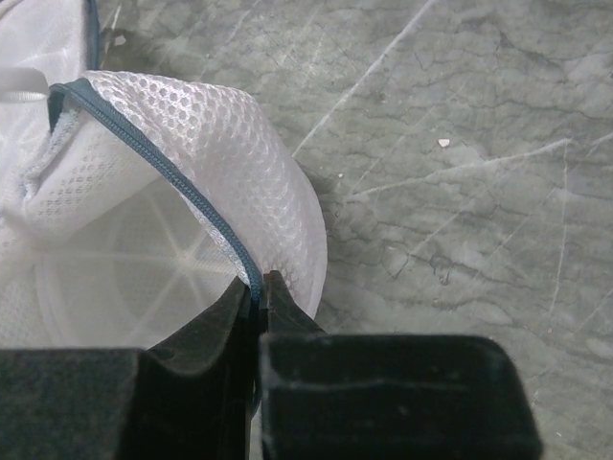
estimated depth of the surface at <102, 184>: 147 millimetres
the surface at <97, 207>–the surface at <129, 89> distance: 54 millimetres
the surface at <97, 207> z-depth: 154 millimetres
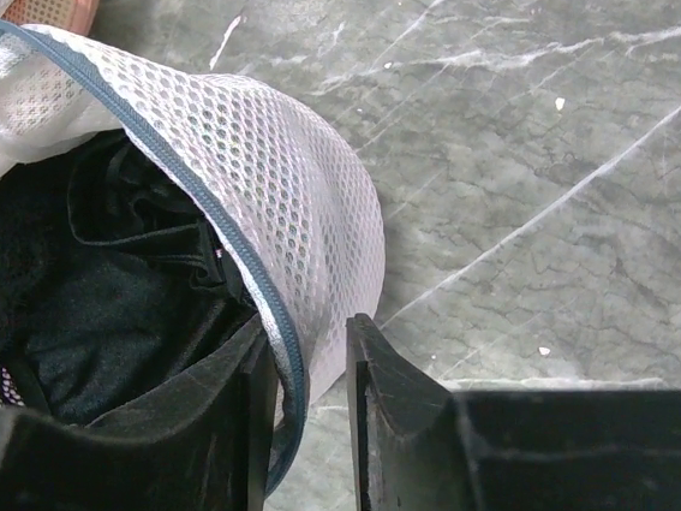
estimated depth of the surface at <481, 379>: 235 millimetres
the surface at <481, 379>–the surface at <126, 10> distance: 268 millimetres
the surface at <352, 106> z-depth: 252 millimetres
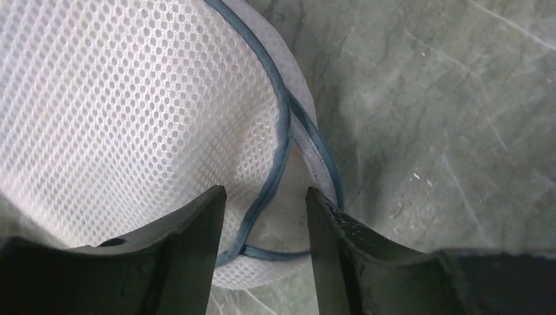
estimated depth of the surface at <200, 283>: 103 millimetres
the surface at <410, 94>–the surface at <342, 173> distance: 53 millimetres
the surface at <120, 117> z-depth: 143 millimetres
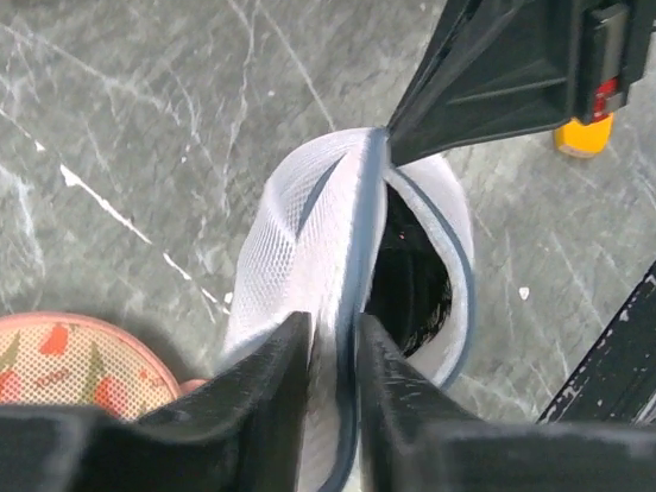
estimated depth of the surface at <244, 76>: 450 millimetres
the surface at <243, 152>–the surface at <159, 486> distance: 411 millimetres
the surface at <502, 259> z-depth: 426 millimetres
